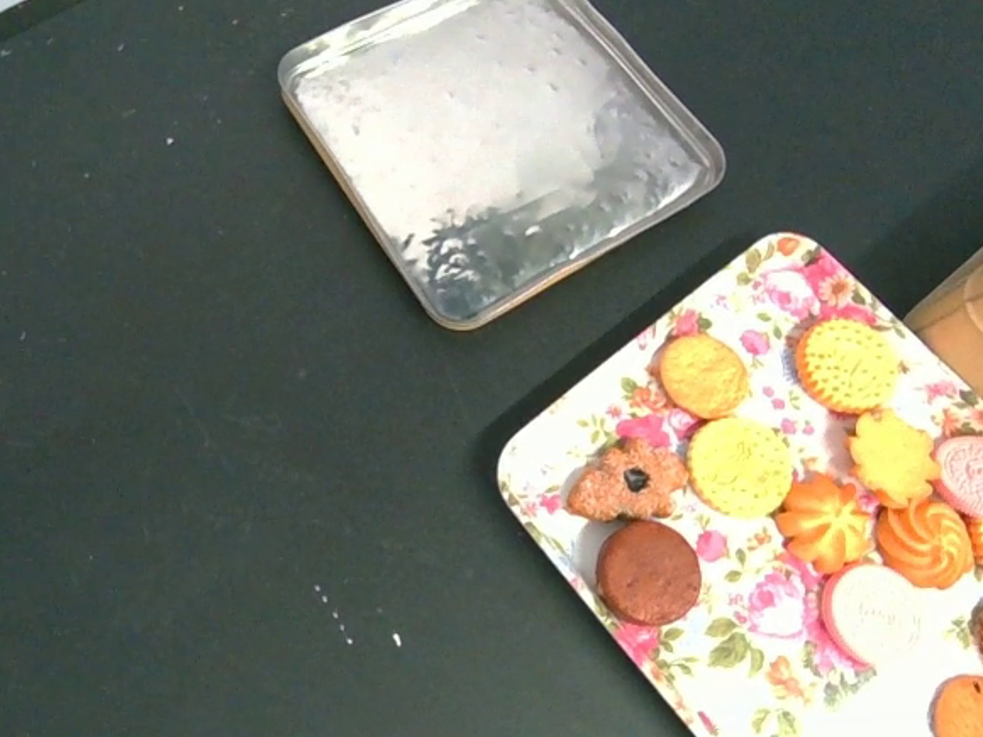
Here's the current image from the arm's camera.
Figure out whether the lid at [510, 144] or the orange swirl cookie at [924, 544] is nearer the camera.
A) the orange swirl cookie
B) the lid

A)

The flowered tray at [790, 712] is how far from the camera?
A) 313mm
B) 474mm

A)

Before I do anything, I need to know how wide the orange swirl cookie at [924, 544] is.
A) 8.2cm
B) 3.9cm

B)

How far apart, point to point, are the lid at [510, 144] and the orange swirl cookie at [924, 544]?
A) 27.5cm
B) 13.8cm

A)

